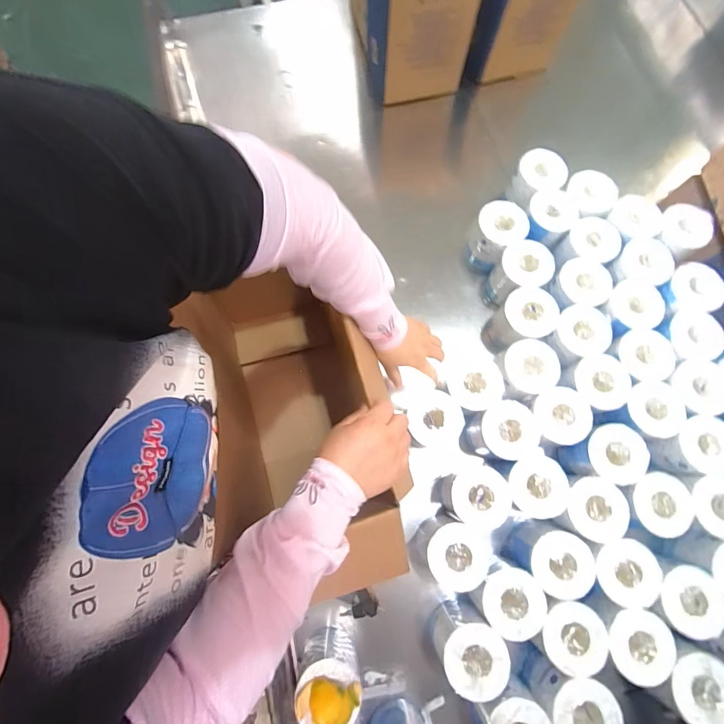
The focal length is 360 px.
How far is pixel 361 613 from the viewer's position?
2.177 feet

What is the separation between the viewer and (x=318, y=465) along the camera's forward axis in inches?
14.58

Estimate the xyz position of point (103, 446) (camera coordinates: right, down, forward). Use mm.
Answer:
(-138, 45, 193)

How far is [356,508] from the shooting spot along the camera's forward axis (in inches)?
14.62

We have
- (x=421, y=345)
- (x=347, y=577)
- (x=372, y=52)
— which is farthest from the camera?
(x=372, y=52)

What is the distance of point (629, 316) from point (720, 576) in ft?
1.482

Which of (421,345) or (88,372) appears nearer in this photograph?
(88,372)

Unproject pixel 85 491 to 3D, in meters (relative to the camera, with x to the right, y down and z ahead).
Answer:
(-0.142, 0.066, 0.186)

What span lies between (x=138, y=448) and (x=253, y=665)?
22.5 cm

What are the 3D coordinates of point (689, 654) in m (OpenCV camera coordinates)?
(0.506, 0.452, 0.559)

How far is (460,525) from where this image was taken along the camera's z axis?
601mm

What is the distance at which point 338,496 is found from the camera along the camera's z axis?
1.170 feet

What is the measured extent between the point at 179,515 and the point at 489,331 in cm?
71.0

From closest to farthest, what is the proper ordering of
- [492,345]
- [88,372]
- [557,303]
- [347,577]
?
[88,372]
[347,577]
[557,303]
[492,345]

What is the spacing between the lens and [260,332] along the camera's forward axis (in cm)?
77.8

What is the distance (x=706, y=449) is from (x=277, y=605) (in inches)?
29.48

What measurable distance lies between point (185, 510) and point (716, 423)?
2.794 ft

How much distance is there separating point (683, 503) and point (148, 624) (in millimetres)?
775

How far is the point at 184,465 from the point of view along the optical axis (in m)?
0.248

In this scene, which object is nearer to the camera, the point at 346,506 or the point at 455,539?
the point at 346,506

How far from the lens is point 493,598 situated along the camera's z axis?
0.578 meters

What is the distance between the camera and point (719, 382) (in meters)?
0.665

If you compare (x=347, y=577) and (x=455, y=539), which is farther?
(x=455, y=539)
